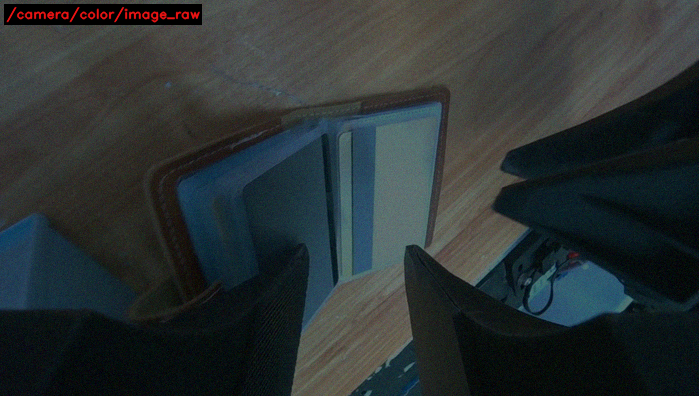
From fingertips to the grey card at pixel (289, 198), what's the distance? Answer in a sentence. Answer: The Euclidean distance from the gripper fingertips to the grey card at pixel (289, 198) is 0.035 m.
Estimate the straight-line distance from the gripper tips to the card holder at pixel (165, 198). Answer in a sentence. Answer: Right now, the card holder at pixel (165, 198) is 0.074 m from the gripper tips.
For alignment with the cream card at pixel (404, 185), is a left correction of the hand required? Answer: no
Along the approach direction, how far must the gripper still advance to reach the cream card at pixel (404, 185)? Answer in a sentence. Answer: The forward distance from the fingertips along the gripper's axis to the cream card at pixel (404, 185) is 0.046 m.
